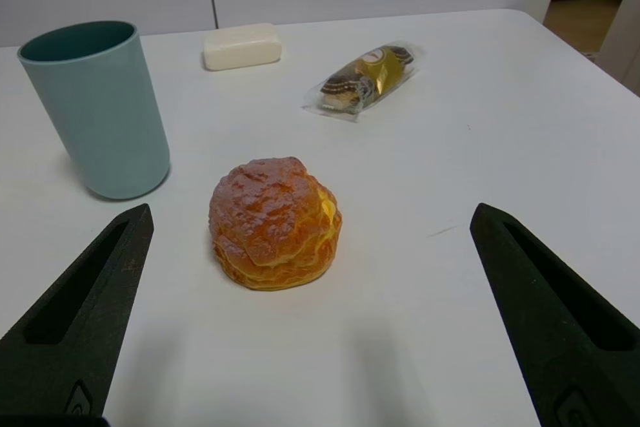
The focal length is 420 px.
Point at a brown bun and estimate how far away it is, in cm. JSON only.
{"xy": [274, 222], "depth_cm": 20.6}
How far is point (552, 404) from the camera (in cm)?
8.6
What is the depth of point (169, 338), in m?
0.218
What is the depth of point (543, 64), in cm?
44.1
